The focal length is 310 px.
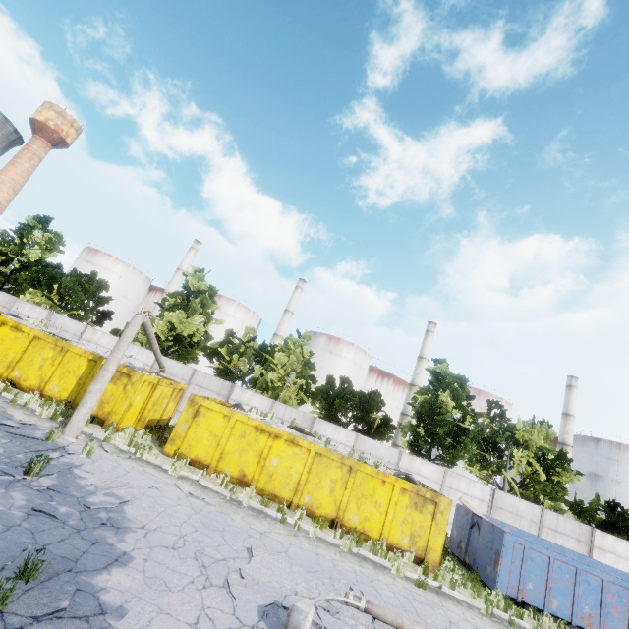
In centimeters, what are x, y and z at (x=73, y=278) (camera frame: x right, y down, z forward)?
(-1942, -289, 2531)

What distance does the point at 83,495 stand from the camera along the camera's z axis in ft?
24.3

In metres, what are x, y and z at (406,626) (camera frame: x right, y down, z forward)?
(2.04, 6.92, 6.98)

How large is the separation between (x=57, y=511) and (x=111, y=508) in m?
1.24

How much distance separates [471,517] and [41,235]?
1521 inches

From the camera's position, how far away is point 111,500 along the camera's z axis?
24.8ft

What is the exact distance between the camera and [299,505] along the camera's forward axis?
41.1 feet

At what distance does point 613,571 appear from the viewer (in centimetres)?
1562

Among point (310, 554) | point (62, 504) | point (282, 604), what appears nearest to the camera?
point (282, 604)

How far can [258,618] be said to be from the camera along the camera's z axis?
5637 mm

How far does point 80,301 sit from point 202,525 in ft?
87.9

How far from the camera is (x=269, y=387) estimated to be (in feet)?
78.9

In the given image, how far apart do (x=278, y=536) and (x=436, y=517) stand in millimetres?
6631

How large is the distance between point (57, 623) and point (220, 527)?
195 inches

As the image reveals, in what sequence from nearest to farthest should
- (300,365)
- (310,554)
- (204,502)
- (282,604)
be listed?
(282,604) < (310,554) < (204,502) < (300,365)

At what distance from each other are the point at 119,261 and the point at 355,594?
65369mm

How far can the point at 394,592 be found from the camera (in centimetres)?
891

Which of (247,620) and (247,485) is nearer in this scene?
(247,620)

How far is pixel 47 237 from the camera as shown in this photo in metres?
28.7

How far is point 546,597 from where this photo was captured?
11797 millimetres

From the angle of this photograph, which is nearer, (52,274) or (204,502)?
(204,502)

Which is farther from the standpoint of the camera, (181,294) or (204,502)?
(181,294)

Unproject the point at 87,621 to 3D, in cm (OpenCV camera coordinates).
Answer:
(-307, 416, 426)
